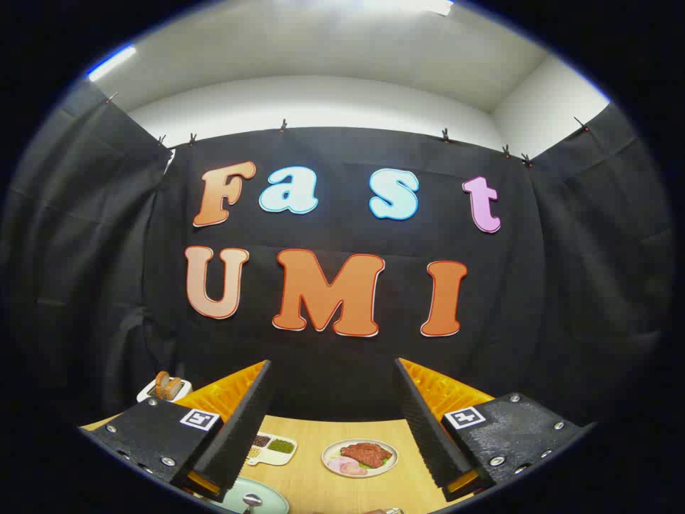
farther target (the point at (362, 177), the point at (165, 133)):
the point at (165, 133)
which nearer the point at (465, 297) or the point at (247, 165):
the point at (465, 297)
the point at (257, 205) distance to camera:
34.6 inches
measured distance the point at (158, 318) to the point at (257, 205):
29.4 inches
